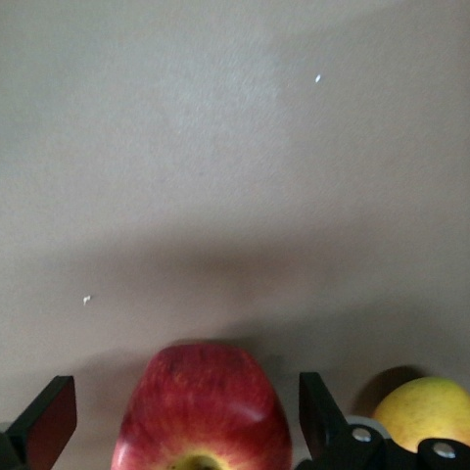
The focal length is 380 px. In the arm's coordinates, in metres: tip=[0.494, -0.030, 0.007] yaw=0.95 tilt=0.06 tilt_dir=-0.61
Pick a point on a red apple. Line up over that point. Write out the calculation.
Red apple: pixel (202, 407)
Spot straight below the gripper: (189, 382)
Offset right in the picture ≈ 0.008 m
Offset up in the picture ≈ 0.012 m (as if seen from straight overhead; perspective puts the point's pixel below the landing spot)
Picture right, in the arm's axes = (cos(yaw), sin(yaw)) = (cos(0.95), sin(0.95)) = (0.582, 0.813)
Picture up, in the arm's axes = (-sin(yaw), cos(yaw)) = (-0.813, 0.582)
Move = offset right × picture right + offset up × picture up = 0.008 × (0.582, 0.813) + 0.012 × (-0.813, 0.582) = (-0.005, 0.013) m
Target = tip + move = (0.494, -0.030) + (-0.005, 0.013) = (0.489, -0.017) m
Distance to move = √((-0.005)² + 0.013²) = 0.014 m
Lined up before the move (within 0.02 m)? 0.014 < 0.02, so yes
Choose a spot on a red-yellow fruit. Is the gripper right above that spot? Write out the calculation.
Red-yellow fruit: pixel (446, 422)
Spot straight below the gripper: (189, 382)
Offset right in the picture ≈ 0.101 m
Offset up in the picture ≈ -0.009 m
Picture right, in the arm's axes = (cos(yaw), sin(yaw)) = (cos(0.95), sin(0.95)) = (0.582, 0.813)
Picture up, in the arm's axes = (-sin(yaw), cos(yaw)) = (-0.813, 0.582)
Move = offset right × picture right + offset up × picture up = 0.101 × (0.582, 0.813) + (-0.009) × (-0.813, 0.582) = (0.066, 0.077) m
Target = tip + move = (0.494, -0.030) + (0.066, 0.077) = (0.560, 0.047) m
Distance to move = √(0.066² + 0.077²) = 0.101 m
Lined up (within 0.02 m)? 0.101 ≥ 0.02, so no
